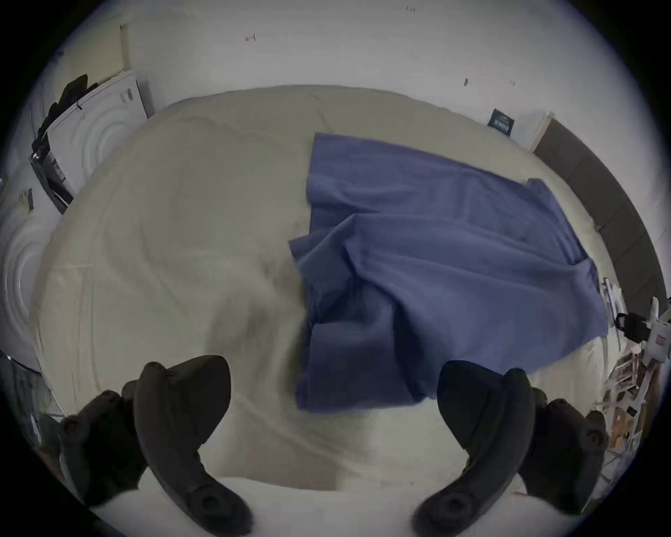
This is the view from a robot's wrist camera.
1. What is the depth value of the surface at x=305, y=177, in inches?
Approximately 7.8 in.
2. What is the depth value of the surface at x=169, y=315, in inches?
Approximately 4.6 in.
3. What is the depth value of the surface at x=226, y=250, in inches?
Approximately 5.8 in.
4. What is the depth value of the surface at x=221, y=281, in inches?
Approximately 5.3 in.
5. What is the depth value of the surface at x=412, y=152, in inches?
Approximately 9.5 in.
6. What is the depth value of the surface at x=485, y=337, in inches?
Approximately 5.1 in.
